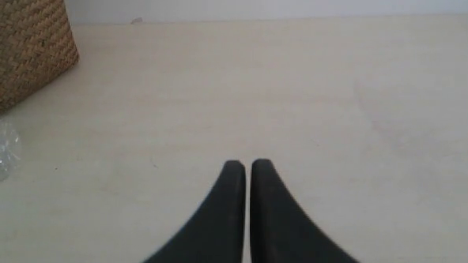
the basket at pixel (x=31, y=13) sideways distance from gripper	26 centimetres to the left
